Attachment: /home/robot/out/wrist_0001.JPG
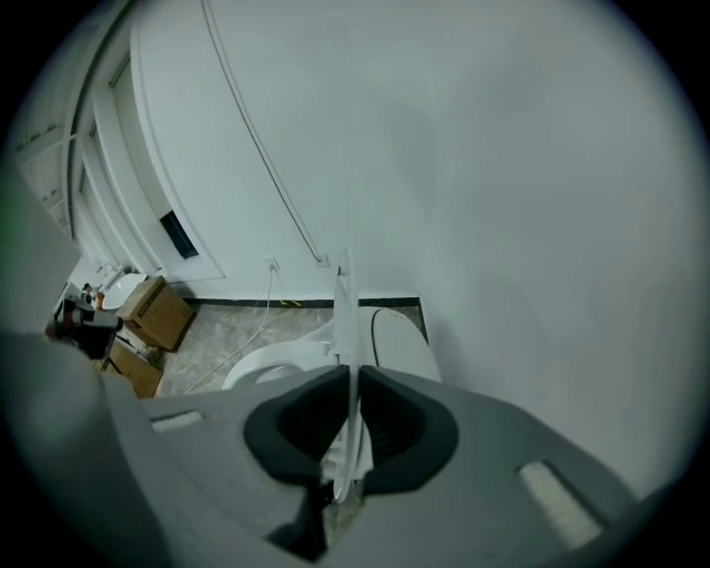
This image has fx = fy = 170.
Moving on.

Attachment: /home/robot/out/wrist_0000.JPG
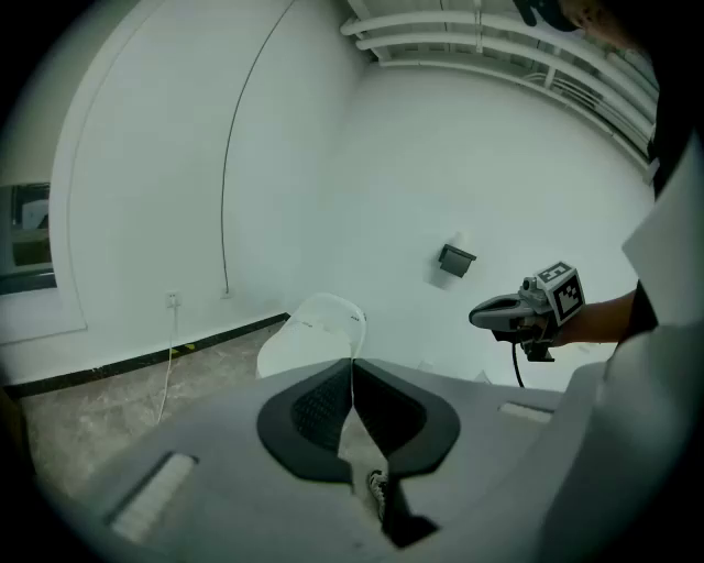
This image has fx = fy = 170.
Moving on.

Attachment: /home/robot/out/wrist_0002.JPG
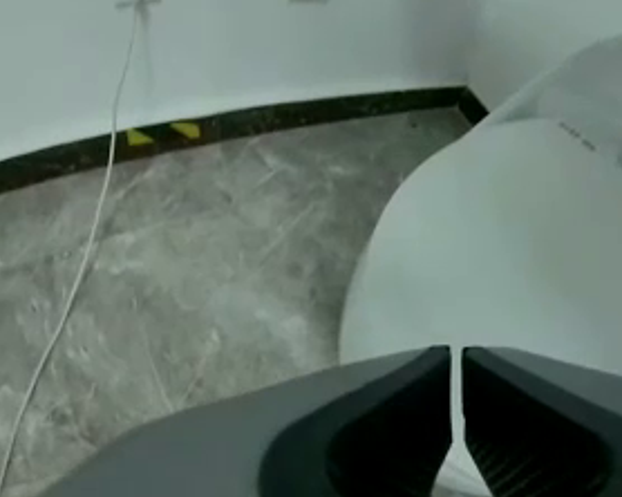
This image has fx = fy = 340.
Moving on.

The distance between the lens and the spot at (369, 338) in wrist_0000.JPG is 47 in.
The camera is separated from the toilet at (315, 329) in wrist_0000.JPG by 34 in.
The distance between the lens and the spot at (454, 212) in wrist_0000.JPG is 33 in.
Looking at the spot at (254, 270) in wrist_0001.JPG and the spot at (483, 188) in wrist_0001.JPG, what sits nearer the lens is the spot at (483, 188) in wrist_0001.JPG.
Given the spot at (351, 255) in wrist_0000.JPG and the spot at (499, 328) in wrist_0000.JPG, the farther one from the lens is the spot at (351, 255) in wrist_0000.JPG.
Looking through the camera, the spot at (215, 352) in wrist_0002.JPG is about 26 in away.
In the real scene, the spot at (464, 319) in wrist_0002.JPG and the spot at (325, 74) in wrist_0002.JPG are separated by 31 in, point to point.
